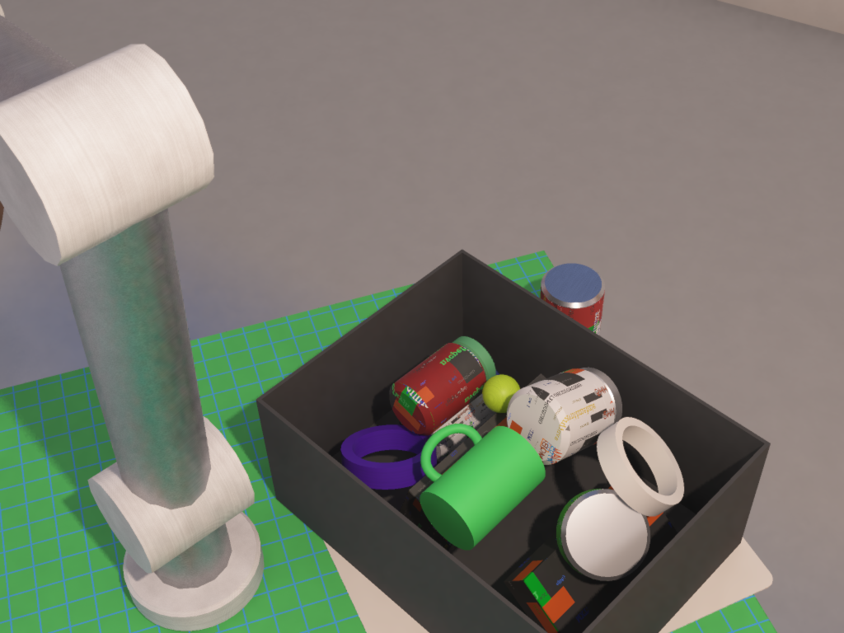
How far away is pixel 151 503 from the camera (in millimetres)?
1050

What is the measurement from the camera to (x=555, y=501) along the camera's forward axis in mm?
1259

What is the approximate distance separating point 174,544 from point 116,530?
0.260 ft

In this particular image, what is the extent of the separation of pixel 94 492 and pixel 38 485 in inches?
9.11

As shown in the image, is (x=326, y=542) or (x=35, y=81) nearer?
(x=35, y=81)

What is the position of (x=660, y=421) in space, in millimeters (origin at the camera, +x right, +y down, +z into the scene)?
(246, 109, 1198)

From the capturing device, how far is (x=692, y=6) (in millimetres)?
3386

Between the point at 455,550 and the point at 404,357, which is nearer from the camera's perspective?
the point at 455,550

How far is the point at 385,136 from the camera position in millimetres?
2996

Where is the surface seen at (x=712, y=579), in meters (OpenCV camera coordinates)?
(0.298, 0.269, 1.191)

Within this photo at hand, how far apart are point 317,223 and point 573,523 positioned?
1.774 m

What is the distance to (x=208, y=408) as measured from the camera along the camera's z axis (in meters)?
1.372

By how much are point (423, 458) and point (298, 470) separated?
135 mm

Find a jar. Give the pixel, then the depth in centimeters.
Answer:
(565,412), 110.6 centimeters

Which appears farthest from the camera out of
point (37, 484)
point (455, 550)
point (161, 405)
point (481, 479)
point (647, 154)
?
point (647, 154)

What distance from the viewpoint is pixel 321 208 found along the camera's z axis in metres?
2.805

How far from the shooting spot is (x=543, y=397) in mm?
1115

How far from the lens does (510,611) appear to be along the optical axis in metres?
0.989
